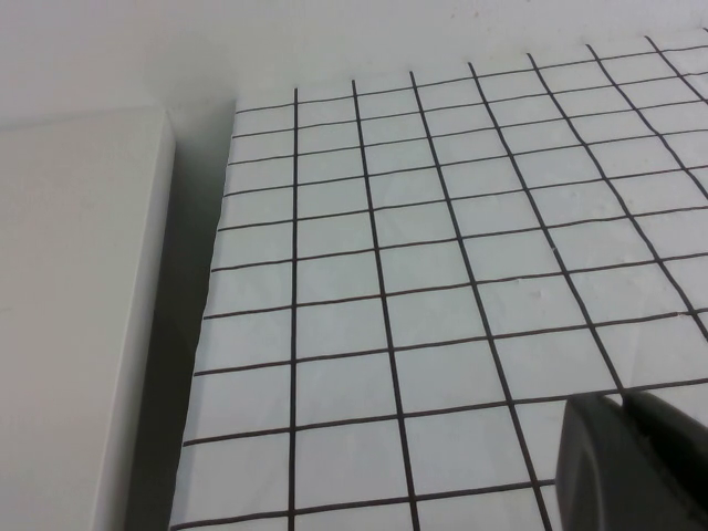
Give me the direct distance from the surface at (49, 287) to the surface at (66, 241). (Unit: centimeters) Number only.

4.5

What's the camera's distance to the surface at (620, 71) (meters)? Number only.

0.521

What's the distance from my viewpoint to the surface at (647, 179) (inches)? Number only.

16.2

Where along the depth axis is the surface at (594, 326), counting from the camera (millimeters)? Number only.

327

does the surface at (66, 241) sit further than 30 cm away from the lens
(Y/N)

Y.

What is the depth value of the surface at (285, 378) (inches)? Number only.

12.8

